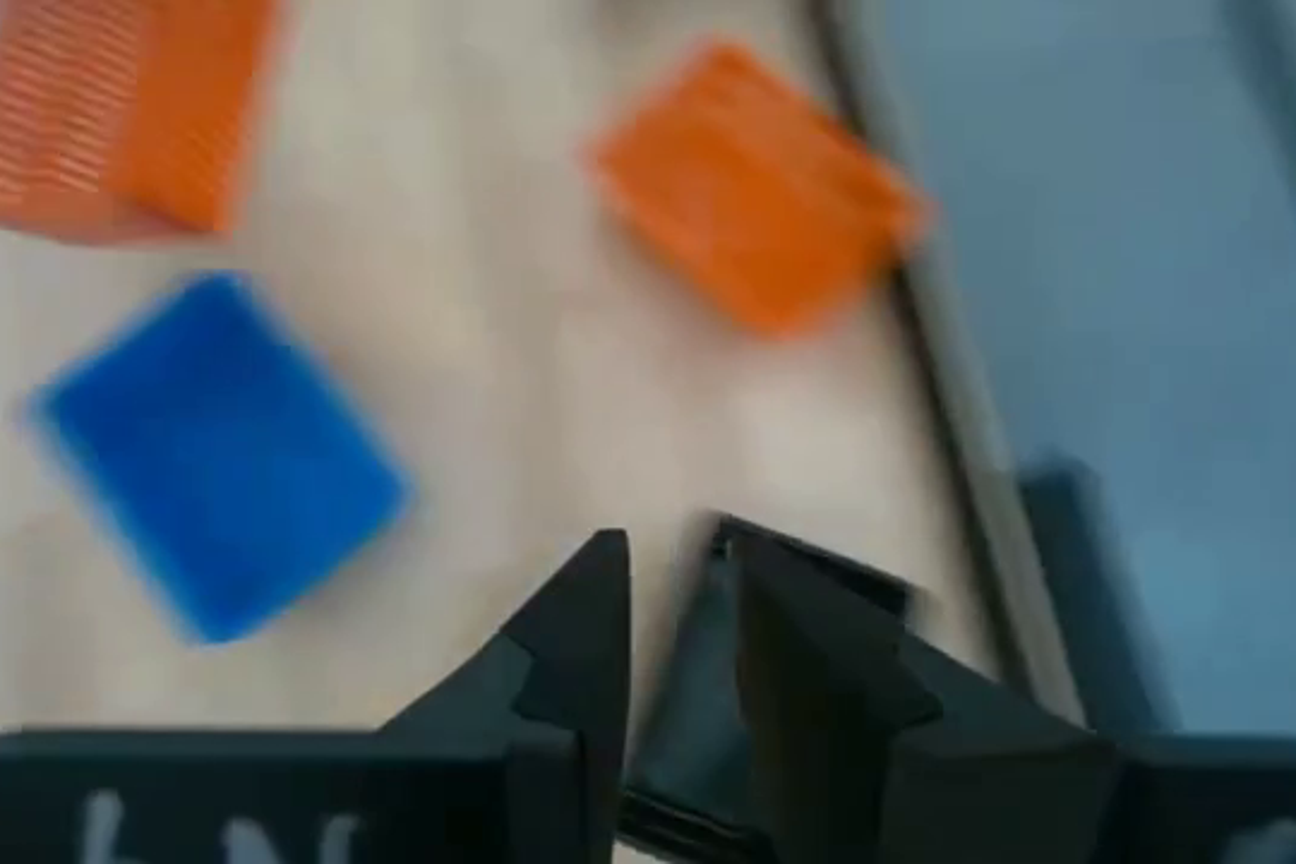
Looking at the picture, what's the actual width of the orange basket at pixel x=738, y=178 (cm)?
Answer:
16.3 cm.
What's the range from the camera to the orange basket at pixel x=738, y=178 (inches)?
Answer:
18.6 in.
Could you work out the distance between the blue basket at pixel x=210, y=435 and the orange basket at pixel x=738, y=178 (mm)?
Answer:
345 mm.
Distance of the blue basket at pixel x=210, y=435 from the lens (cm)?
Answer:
43.3 cm.
